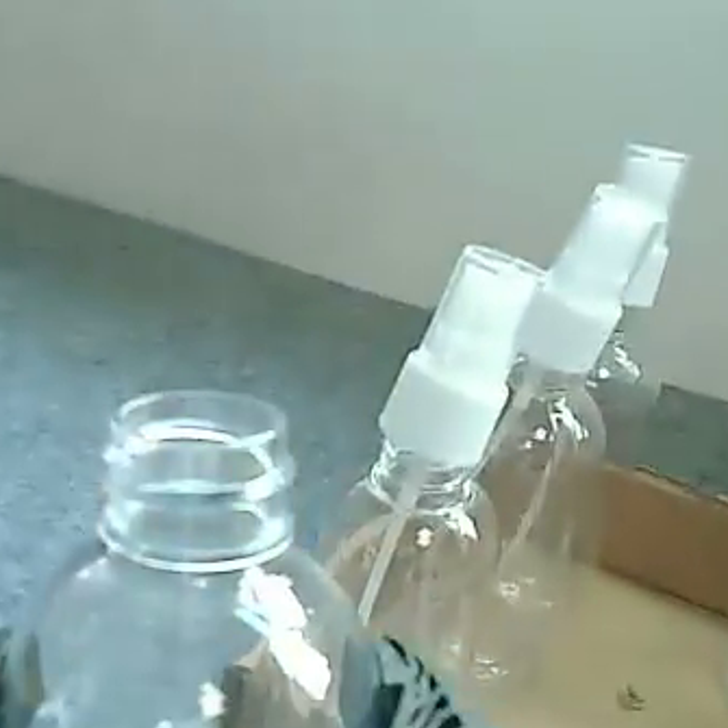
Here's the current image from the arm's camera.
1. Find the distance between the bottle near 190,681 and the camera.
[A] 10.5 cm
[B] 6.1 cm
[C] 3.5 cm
A
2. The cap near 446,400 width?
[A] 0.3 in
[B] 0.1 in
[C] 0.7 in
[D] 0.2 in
C
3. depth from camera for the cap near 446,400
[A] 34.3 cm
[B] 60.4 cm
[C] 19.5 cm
C
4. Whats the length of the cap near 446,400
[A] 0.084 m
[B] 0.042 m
B
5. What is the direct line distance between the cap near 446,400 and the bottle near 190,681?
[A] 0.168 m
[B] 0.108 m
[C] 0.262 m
B
